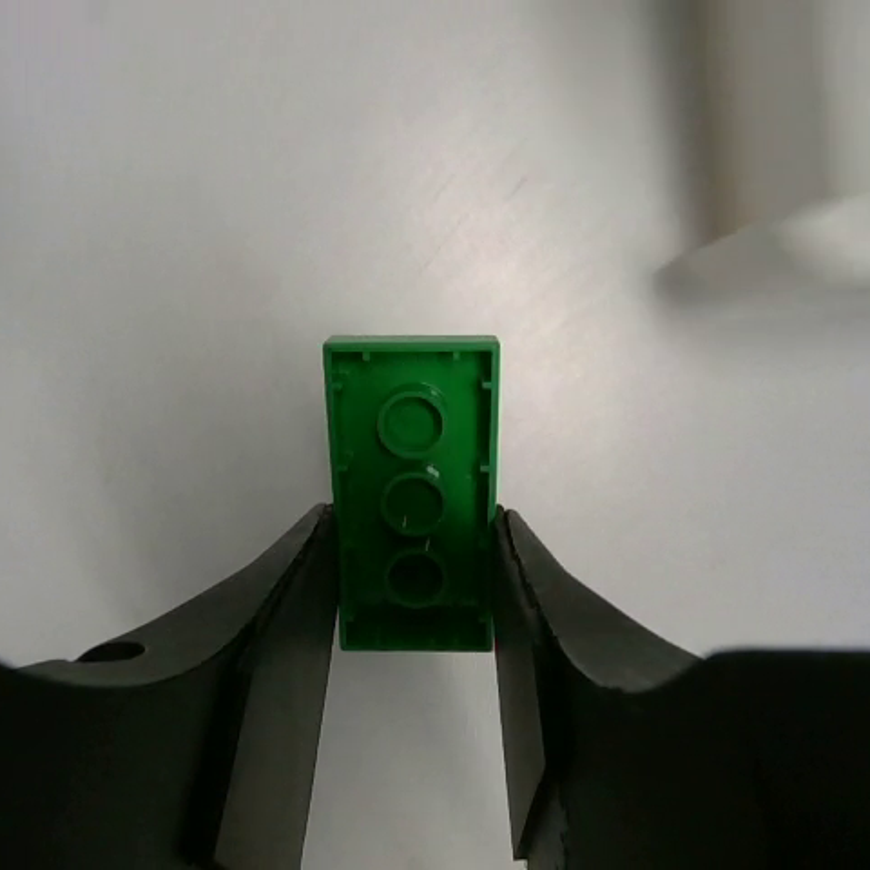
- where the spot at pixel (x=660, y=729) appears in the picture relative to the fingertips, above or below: below
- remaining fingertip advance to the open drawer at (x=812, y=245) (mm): 57
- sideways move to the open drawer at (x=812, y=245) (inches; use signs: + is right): +3.5
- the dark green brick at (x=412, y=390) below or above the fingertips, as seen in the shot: above
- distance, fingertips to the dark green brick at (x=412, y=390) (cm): 3.4
